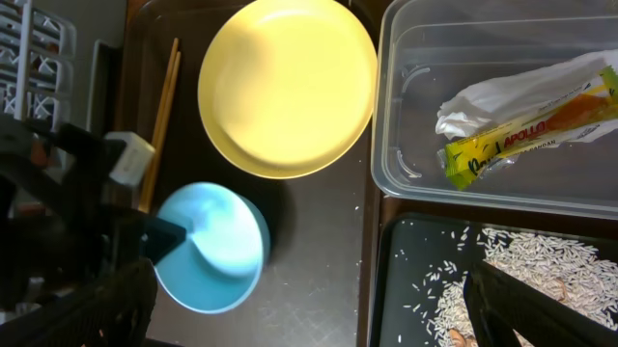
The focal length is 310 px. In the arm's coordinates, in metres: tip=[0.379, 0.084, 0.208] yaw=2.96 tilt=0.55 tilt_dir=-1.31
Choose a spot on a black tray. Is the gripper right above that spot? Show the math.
Black tray: at (412, 236)
Spot straight below the gripper: (363, 222)
Error right in the image ~ 0.045 m
Error up in the image ~ -0.011 m
Image right, in the arm's axes = (cos(yaw), sin(yaw)) = (cos(2.96), sin(2.96)) = (-0.984, 0.181)
Image up, in the arm's axes = (-sin(yaw), cos(yaw)) = (-0.181, -0.984)
Move = error right * image right + error up * image up = 0.045 * (-0.984, 0.181) + (-0.011) * (-0.181, -0.984) = (-0.042, 0.019) m
Goal = tip + move = (0.379, 0.084) + (-0.042, 0.019) = (0.337, 0.103) m
Distance to move = sqrt((-0.042)**2 + 0.019**2) = 0.046 m
Lined up (within 0.02 m)? 0.046 >= 0.02, so no
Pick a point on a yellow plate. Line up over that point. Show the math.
Yellow plate: at (286, 85)
Spot straight below the gripper: (363, 222)
Error right in the image ~ -0.078 m
Error up in the image ~ 0.139 m
Image right, in the arm's axes = (cos(yaw), sin(yaw)) = (cos(2.96), sin(2.96)) = (-0.984, 0.181)
Image up, in the arm's axes = (-sin(yaw), cos(yaw)) = (-0.181, -0.984)
Move = error right * image right + error up * image up = -0.078 * (-0.984, 0.181) + 0.139 * (-0.181, -0.984) = (0.052, -0.151) m
Goal = tip + move = (0.379, 0.084) + (0.052, -0.151) = (0.431, -0.067) m
Distance to move = sqrt(0.052**2 + (-0.151)**2) = 0.160 m
Lined up already (within 0.02 m)? 0.160 >= 0.02, so no
